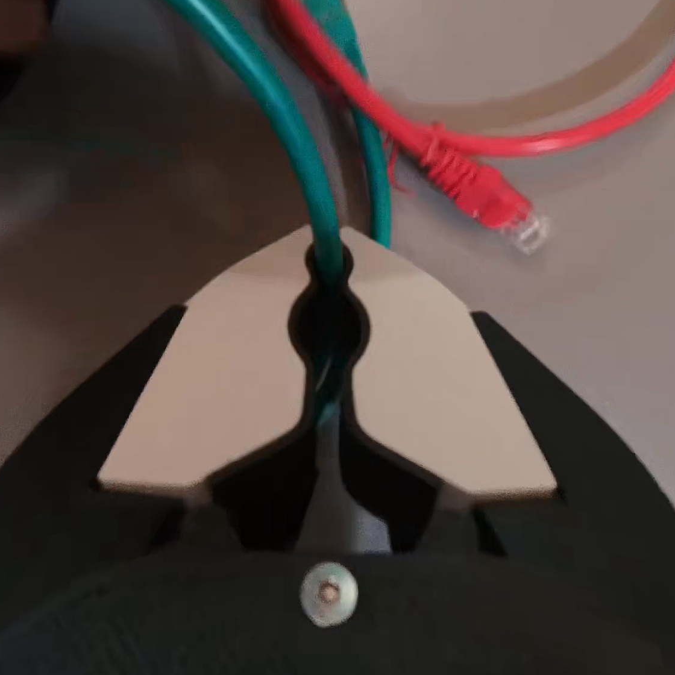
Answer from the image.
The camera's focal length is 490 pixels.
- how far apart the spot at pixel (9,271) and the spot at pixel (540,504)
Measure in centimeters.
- approx. 16.4 centimeters
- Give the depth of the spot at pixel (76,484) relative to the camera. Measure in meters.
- approx. 0.068 meters
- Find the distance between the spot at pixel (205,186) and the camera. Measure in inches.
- approx. 5.9 inches
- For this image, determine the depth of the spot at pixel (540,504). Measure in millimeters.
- approx. 68 millimeters
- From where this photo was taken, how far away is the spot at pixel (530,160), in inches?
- approx. 5.6 inches
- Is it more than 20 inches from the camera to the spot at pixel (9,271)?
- no
